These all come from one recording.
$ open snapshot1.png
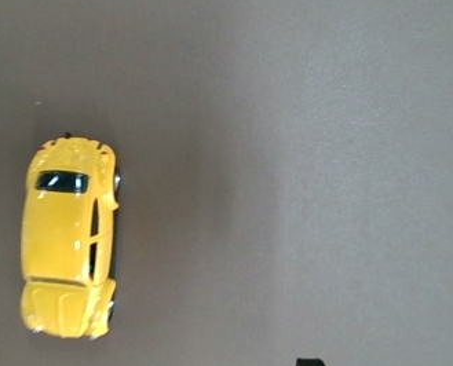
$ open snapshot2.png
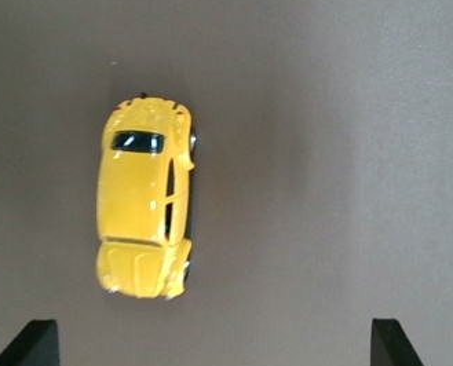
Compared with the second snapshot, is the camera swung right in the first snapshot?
Yes.
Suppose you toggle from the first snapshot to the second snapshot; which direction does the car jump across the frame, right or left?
Right.
